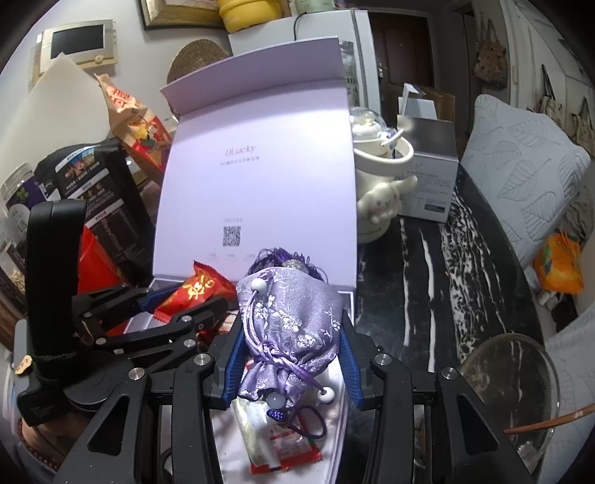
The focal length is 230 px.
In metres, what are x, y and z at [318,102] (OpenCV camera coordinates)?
(0.027, -0.157, 0.198)

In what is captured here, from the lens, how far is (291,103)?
206mm

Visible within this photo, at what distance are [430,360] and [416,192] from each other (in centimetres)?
22.5

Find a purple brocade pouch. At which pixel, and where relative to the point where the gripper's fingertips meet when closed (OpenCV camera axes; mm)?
(294, 320), offset (0, -8, -32)

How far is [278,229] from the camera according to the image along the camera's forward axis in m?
0.198

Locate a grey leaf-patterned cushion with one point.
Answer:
(521, 164)

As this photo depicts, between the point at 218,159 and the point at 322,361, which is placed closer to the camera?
the point at 322,361

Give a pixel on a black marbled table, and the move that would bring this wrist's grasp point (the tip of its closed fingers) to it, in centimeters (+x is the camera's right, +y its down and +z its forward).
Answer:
(428,268), offset (16.7, -1.9, 11.9)

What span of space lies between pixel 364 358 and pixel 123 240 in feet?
1.107

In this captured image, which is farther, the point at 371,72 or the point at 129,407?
the point at 371,72

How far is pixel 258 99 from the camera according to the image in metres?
0.219

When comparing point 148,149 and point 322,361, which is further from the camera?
point 148,149

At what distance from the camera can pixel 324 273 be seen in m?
0.185

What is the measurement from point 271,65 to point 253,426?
352 mm

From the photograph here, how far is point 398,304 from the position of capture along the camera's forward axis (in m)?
0.225

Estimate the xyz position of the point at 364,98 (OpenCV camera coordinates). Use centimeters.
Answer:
(24.5, -52.6, 61.8)

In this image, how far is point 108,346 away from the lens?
0.091 meters

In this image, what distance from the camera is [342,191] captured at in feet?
0.610

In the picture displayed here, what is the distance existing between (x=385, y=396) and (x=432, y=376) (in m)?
0.026

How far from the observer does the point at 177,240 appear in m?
0.228
